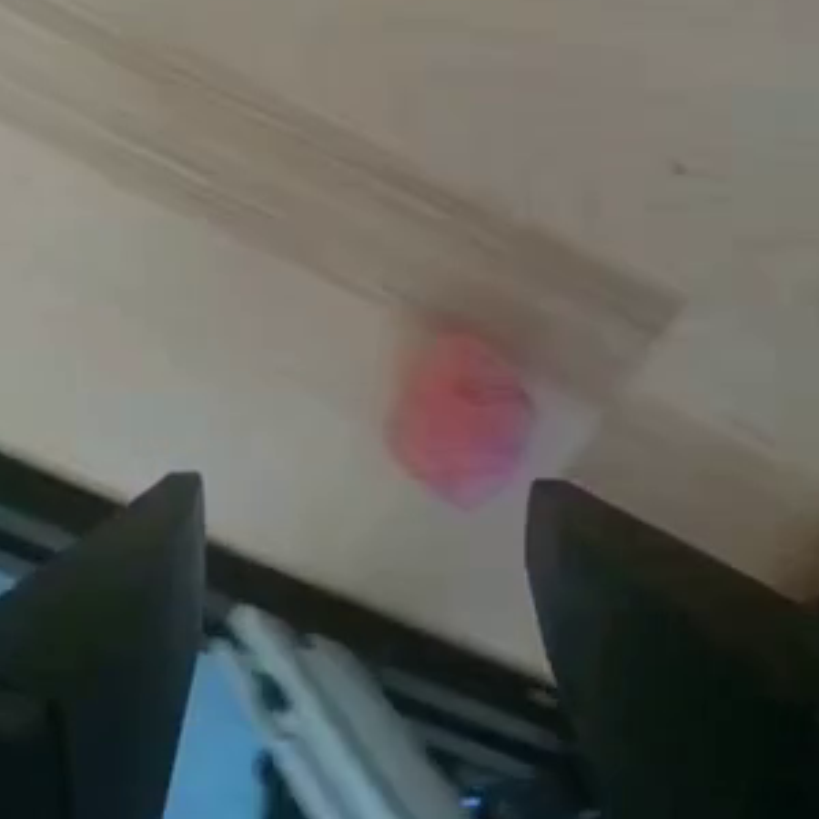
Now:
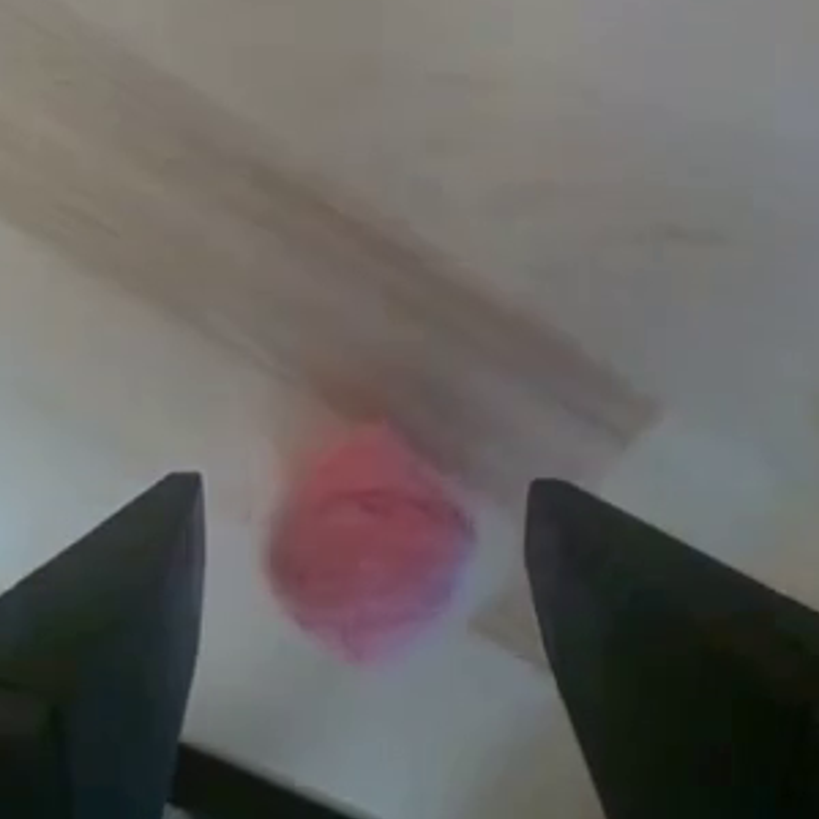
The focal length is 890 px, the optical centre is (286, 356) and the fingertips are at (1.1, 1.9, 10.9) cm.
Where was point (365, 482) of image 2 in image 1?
[454, 376]
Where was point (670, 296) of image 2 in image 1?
[684, 218]
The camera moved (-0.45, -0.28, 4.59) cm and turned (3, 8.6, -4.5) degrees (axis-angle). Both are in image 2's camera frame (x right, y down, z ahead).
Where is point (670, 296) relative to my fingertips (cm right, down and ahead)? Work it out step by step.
Same point in image 1: (684, 218)
Lens distortion: small
Without the rotation = (684, 218) rotated by (-3, -8.6, 4.5) degrees = (538, 296)
Shift in x = 538 - 670 = -132 px
Pixels from centre = 538 - 286 = 252 px
Depth = (focal length * move right - pixels from centre * move ahead) / shift = (890 * (-0.45) - 252 * 4.59) / (-132) = (-400.5 - 1156.68) / (-132) = -1557.18 / (-132) = 11.8 cm
Right of the camera = (x - centre x) * depth / focal length = (670 - 286) * 11.8 / 890 = 5.1 cm
Down from the camera = (y - centre y) * depth / focal length = (296 - 356) * 11.8 / 890 = -0.8 cm
Offset = (right, down, depth) - fingertips = (5.1, -0.8, 11.8) - (1.1, 1.9, 10.9) = (4.0, -2.7, 0.9) cm
Would closing now pinch that exact spot? no
